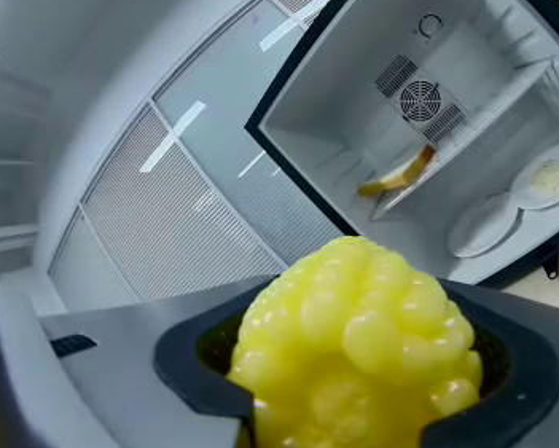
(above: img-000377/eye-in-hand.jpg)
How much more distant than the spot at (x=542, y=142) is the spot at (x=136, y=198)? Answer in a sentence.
From the camera, the spot at (x=136, y=198) is more distant than the spot at (x=542, y=142) by 1506 millimetres.
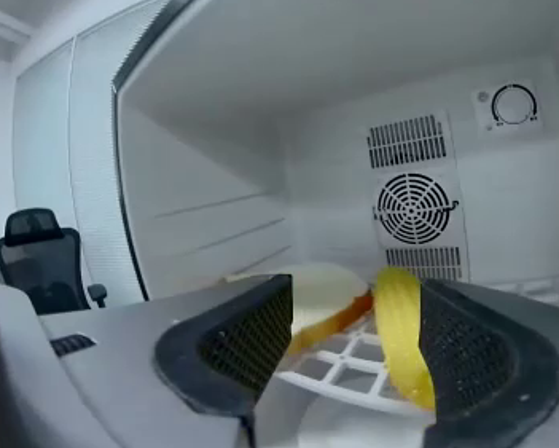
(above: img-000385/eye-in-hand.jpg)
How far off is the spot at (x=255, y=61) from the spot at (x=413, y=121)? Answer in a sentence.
Going straight from the spot at (x=413, y=121) to the spot at (x=255, y=61) covers 169 millimetres.
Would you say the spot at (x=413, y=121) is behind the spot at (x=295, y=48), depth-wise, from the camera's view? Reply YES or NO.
YES
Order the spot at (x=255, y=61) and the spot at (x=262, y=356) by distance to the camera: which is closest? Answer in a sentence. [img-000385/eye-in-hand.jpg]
In the comparison between the spot at (x=255, y=61) and the spot at (x=262, y=356), the closer to the camera is the spot at (x=262, y=356).
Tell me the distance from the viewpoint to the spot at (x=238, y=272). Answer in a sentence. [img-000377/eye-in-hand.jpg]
The estimated depth of the spot at (x=238, y=272) from the camera is 1610 millimetres.
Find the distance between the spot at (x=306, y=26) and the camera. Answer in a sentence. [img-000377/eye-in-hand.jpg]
The camera sees the spot at (x=306, y=26) at a depth of 1189 millimetres.
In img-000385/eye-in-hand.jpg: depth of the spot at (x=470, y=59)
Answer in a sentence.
From the look of it, the spot at (x=470, y=59) is 125 millimetres from the camera.
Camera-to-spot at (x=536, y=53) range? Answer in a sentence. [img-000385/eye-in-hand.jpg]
The camera sees the spot at (x=536, y=53) at a depth of 89 millimetres.
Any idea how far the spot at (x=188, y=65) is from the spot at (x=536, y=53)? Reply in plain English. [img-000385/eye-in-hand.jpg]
Straight-line distance, the spot at (x=188, y=65) to the spot at (x=536, y=53): 279 millimetres.
